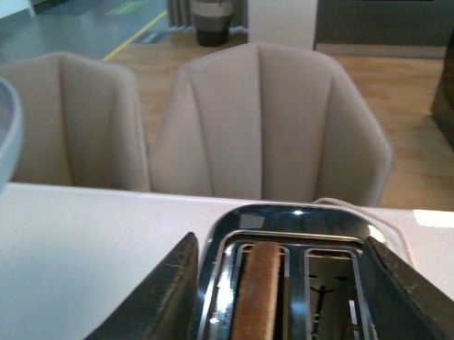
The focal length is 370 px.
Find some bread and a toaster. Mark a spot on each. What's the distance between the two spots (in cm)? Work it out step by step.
Bread: pixel (256, 309), depth ≈ 21.4 cm
Toaster: pixel (293, 290), depth ≈ 26.3 cm
Offset across the image ≈ 2.8 cm
Depth offset = 26.3 - 21.4 = 4.9 cm
Distance = sqrt(offset across the image^2 + depth offset^2) = sqrt(2.8^2 + 4.9^2) = 5.6 cm
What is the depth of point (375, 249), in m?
0.09
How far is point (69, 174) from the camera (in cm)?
82.4
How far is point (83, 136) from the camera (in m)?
0.77
